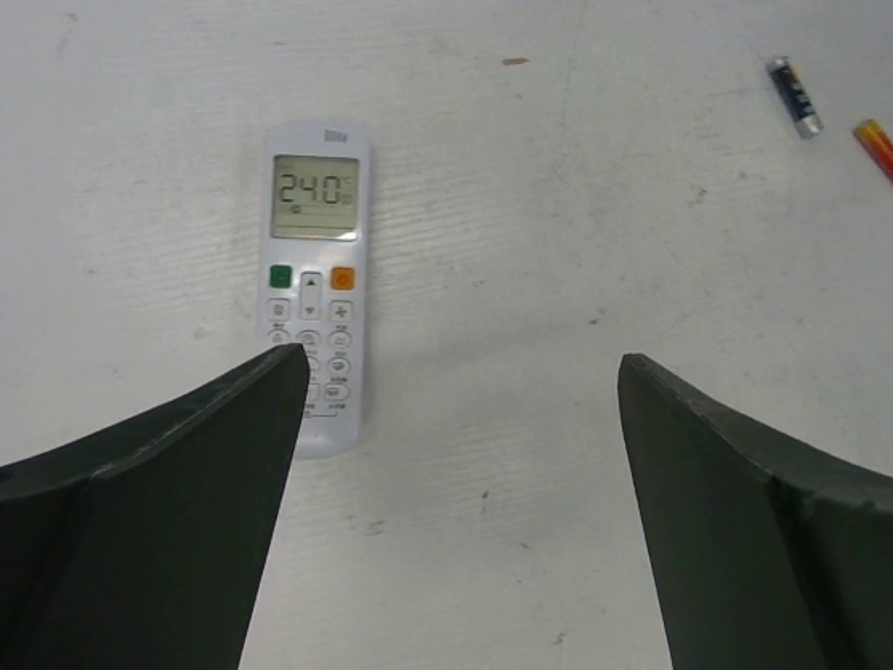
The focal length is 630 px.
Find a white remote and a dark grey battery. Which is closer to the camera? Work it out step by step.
White remote: pixel (315, 228), depth ≈ 27.3 cm
Dark grey battery: pixel (781, 72), depth ≈ 31.5 cm
Comparison: 27.3 < 31.5
Closer to the camera: white remote
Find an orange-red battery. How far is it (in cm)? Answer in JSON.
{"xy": [871, 133], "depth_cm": 31.9}
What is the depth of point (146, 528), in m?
0.082
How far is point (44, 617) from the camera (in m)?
0.066
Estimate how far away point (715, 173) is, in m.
0.317
